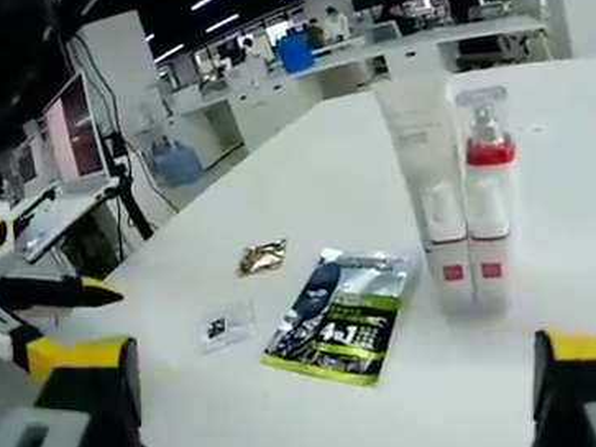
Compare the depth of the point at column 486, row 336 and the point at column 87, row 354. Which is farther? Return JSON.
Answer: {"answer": "point at column 486, row 336"}
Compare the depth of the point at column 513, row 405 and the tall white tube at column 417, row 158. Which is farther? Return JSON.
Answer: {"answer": "tall white tube at column 417, row 158"}
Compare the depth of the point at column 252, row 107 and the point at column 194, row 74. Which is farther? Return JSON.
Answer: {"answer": "point at column 194, row 74"}
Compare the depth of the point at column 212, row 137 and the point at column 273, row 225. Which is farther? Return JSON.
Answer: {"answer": "point at column 212, row 137"}
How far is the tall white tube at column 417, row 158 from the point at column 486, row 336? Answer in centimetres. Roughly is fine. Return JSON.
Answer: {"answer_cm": 15}
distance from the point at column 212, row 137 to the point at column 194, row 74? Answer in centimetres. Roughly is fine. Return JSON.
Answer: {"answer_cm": 228}
